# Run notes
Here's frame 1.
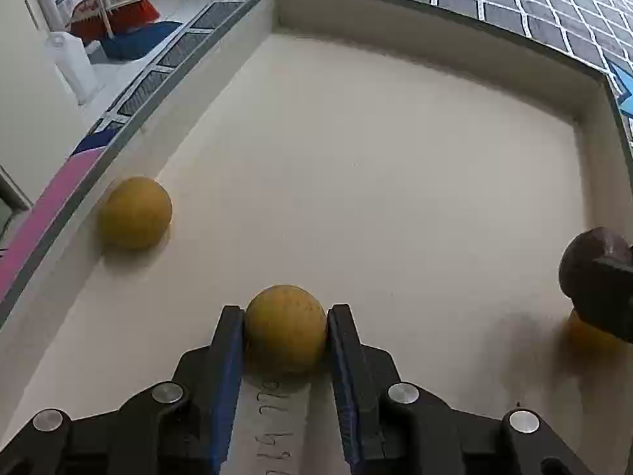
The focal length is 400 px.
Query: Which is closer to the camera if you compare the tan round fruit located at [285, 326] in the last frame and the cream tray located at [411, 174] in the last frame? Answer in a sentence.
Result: Between the tan round fruit located at [285, 326] in the last frame and the cream tray located at [411, 174] in the last frame, the one more in the foreground is the tan round fruit.
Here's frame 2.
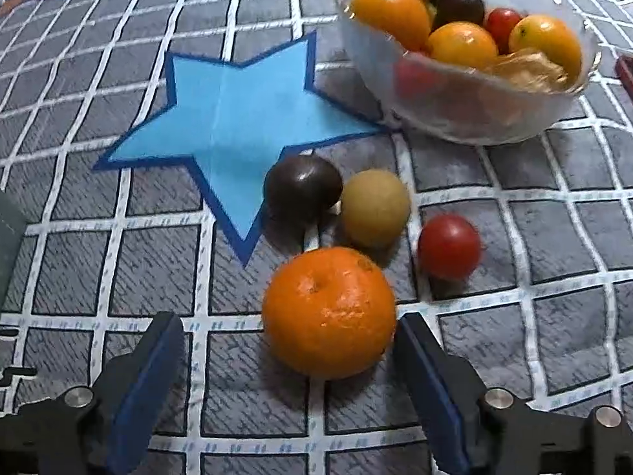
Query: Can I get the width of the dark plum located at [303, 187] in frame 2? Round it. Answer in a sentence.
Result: For the dark plum located at [303, 187] in frame 2, the width is 3 cm.
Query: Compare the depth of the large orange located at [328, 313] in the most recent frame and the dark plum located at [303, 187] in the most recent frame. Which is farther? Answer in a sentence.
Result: Of the large orange located at [328, 313] in the most recent frame and the dark plum located at [303, 187] in the most recent frame, the one farther from the camera is the dark plum.
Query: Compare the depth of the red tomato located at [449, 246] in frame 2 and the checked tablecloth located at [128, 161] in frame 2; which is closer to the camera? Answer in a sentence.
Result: Of the two, the red tomato located at [449, 246] in frame 2 and the checked tablecloth located at [128, 161] in frame 2, the one nearest the camera is the red tomato.
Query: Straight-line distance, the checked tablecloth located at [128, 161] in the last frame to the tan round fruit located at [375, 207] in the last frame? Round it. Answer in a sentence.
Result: The 3D distance between the checked tablecloth located at [128, 161] in the last frame and the tan round fruit located at [375, 207] in the last frame comes to 11 cm.
